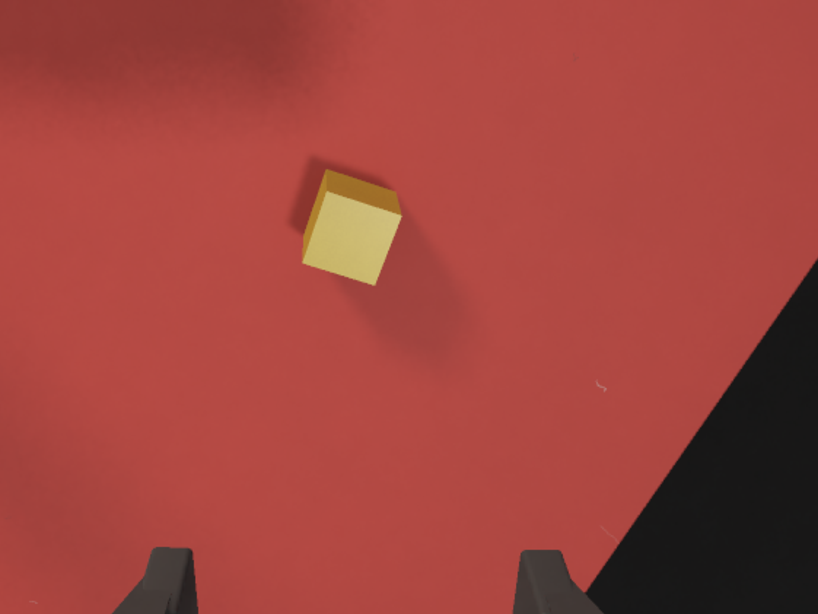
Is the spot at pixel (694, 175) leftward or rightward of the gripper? right
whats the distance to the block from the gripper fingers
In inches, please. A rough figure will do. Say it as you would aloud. seven inches
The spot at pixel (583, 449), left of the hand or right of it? right
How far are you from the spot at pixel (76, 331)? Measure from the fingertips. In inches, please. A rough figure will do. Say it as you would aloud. nine inches
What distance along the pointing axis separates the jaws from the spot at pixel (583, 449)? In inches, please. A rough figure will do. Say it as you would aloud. eight inches
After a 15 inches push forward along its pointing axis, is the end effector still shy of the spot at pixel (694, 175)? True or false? false
